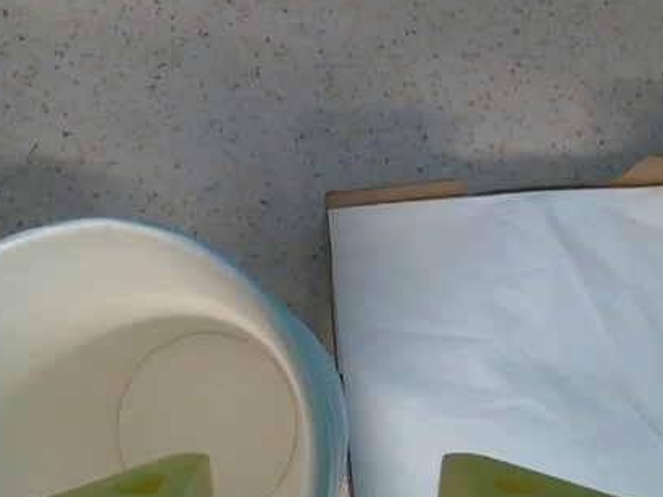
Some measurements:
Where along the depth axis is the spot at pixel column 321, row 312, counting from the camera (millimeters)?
313 mm, roughly.
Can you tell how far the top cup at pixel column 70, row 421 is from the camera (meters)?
I'd say 0.173 m.
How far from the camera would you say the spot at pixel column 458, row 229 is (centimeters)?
29.2 cm.
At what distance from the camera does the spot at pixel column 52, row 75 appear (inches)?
13.1 in, roughly.
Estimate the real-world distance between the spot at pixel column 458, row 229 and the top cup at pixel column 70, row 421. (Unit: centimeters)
18.6 cm
